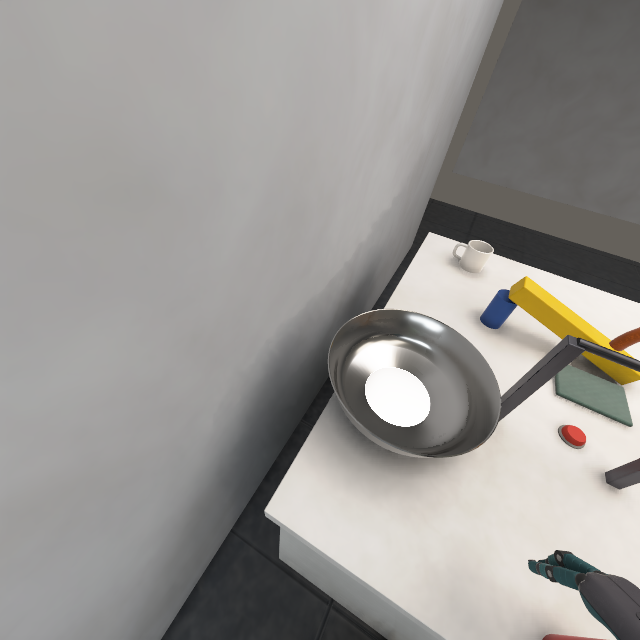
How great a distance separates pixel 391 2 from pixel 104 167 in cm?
61.3

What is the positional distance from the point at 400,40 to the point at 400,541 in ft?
3.173

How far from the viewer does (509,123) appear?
3.569 metres

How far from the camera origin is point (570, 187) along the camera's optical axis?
365.2cm

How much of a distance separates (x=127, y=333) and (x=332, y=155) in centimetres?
47.9

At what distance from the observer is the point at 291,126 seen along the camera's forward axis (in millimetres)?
425

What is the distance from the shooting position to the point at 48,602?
389 mm

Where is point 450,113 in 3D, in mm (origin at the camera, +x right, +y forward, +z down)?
(686, 1559, -1086)

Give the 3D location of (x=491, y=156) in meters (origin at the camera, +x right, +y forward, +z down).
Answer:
(2.223, 3.842, -2.120)

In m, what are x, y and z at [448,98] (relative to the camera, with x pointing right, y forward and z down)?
(0.584, 1.346, -1.006)

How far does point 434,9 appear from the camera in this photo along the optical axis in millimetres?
731

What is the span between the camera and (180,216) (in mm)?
320

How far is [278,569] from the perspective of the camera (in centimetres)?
103.6

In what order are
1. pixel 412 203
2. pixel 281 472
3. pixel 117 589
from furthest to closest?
pixel 412 203 > pixel 281 472 > pixel 117 589

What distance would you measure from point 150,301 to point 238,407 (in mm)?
413

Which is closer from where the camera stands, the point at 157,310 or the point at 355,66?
the point at 157,310

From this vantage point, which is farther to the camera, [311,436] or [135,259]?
[311,436]

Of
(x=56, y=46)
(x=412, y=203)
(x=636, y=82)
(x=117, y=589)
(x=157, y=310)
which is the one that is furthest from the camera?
(x=636, y=82)

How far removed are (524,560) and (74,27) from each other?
0.810m

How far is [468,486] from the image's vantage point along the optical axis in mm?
551

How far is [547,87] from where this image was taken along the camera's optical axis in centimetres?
324.6

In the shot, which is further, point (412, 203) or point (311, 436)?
point (412, 203)

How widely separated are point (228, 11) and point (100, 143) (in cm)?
17.7
